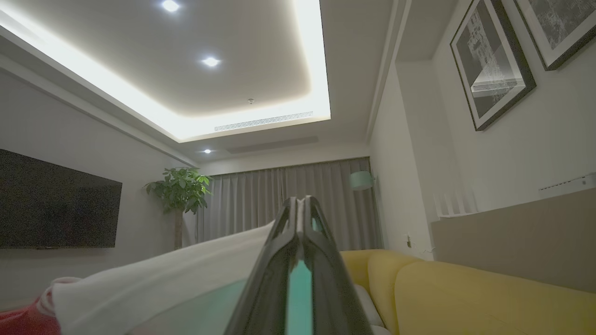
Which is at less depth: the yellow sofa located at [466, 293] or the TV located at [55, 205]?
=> The yellow sofa
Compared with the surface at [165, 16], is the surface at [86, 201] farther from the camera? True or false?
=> True
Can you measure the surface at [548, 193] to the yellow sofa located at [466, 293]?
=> 639 millimeters
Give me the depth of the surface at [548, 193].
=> 855 millimeters
